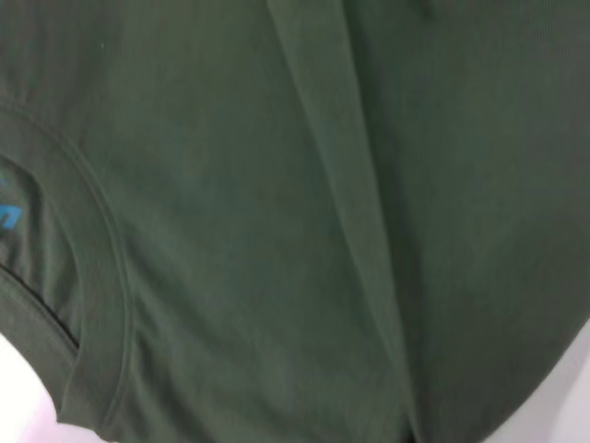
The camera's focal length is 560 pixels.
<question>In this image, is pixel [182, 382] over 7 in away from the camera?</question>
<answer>yes</answer>
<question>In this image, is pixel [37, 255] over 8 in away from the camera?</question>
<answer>yes</answer>
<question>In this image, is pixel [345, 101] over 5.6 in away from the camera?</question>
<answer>yes</answer>
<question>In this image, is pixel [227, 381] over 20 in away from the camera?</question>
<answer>no</answer>
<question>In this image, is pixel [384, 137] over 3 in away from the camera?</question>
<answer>yes</answer>
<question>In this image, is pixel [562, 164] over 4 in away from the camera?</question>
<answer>yes</answer>
